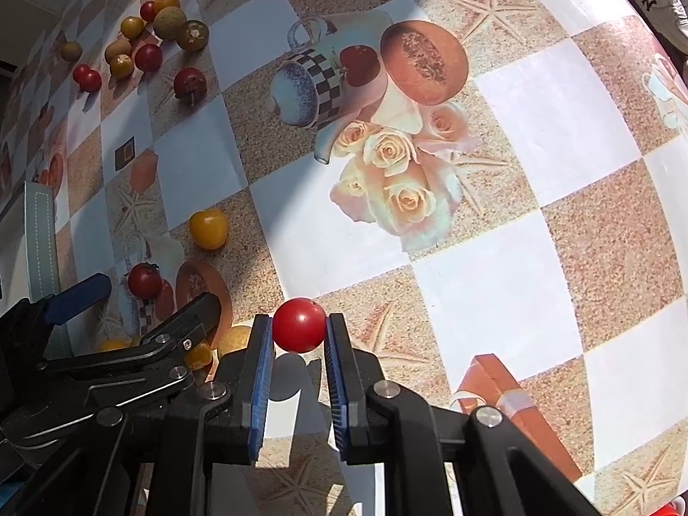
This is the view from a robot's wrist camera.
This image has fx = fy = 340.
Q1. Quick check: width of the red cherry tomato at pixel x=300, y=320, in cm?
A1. around 1.8 cm

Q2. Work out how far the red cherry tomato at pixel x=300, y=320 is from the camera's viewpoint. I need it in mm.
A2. around 111 mm

